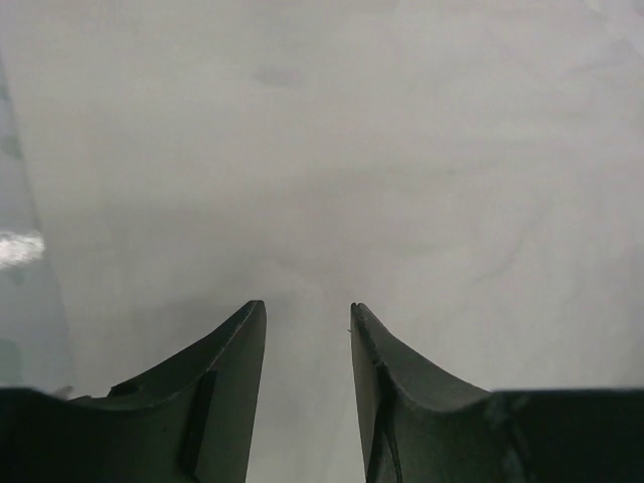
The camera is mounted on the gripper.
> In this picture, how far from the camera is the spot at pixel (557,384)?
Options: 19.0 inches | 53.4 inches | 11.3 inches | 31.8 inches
11.3 inches
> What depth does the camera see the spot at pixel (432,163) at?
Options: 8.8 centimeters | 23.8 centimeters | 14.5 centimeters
23.8 centimeters
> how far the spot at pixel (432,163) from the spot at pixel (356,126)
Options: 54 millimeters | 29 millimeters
54 millimeters
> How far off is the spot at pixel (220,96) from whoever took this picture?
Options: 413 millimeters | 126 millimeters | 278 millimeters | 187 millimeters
187 millimeters
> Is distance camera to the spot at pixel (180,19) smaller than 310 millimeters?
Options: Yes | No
Yes
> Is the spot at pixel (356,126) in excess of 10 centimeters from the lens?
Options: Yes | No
Yes
